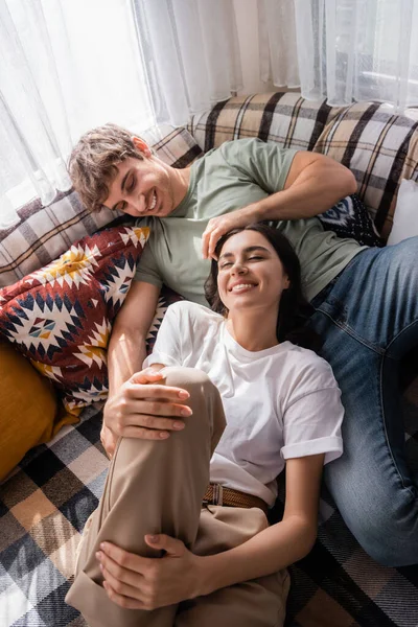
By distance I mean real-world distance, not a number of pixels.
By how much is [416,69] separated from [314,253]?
69 centimetres

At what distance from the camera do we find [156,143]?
1937 millimetres

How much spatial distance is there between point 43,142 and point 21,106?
0.12m

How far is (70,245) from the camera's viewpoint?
5.63 feet

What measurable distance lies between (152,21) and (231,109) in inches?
16.2

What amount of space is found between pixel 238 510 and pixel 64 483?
556 millimetres

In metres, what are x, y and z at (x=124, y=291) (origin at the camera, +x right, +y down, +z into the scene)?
(-0.27, -0.07, 1.63)

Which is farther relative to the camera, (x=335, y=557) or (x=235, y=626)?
(x=335, y=557)

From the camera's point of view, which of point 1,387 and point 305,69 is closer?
point 1,387

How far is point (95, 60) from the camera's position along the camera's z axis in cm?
181

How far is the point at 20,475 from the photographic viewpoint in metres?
1.49

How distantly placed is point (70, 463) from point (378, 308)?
3.21ft

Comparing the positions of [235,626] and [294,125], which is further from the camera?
[294,125]

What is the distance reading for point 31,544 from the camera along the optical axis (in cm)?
131

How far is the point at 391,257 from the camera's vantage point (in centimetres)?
145

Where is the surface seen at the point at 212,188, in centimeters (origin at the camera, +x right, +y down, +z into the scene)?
(1, -42, 171)

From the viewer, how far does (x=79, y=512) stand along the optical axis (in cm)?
136

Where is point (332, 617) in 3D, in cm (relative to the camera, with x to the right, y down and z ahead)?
(26, 65, 109)

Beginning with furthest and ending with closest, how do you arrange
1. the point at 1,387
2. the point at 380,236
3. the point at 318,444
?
the point at 380,236 > the point at 1,387 > the point at 318,444

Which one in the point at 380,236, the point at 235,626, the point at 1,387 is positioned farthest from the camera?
the point at 380,236

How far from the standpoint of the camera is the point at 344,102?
1798mm

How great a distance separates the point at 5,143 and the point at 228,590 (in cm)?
138

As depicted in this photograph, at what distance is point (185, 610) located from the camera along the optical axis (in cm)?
101
